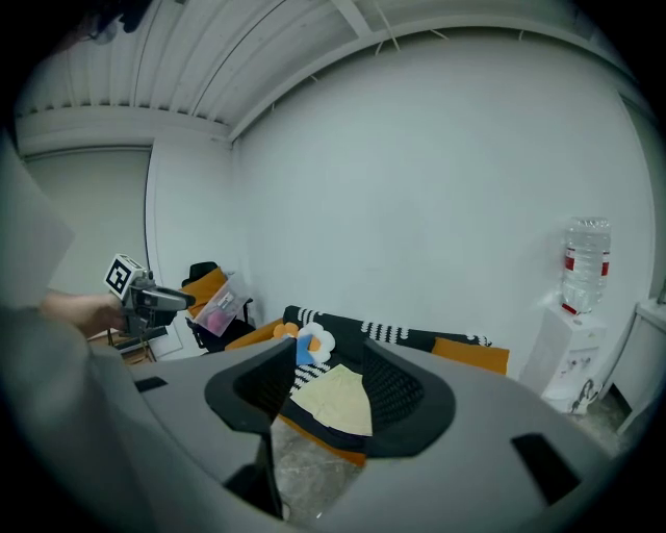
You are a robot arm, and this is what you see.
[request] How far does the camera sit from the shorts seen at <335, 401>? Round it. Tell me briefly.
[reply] Somewhere near 0.7 m.
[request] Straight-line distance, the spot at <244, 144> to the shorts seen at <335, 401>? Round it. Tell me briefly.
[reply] Estimated: 2.8 m.
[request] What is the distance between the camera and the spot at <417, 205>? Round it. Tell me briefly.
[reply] 0.8 m from the camera.
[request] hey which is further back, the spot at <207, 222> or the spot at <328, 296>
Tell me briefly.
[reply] The more distant is the spot at <207, 222>.
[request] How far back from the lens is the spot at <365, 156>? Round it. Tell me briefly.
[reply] Around 0.9 m.
